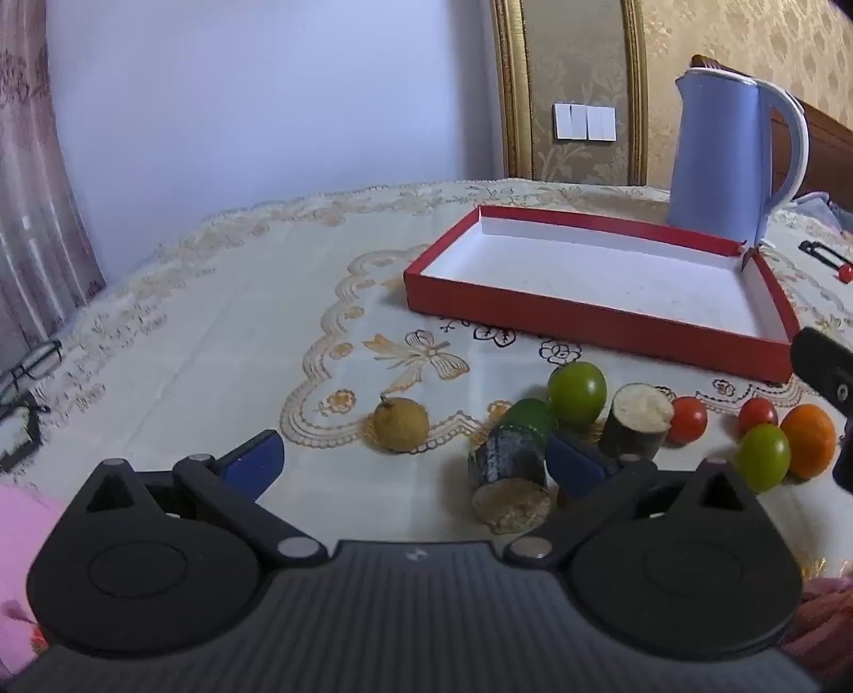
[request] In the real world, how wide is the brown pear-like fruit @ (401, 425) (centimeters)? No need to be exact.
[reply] 3
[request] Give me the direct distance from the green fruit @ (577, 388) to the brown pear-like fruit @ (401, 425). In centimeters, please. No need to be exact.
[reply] 9
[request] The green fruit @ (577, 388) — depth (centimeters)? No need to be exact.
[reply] 19
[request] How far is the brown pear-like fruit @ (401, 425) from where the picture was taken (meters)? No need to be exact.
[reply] 0.19
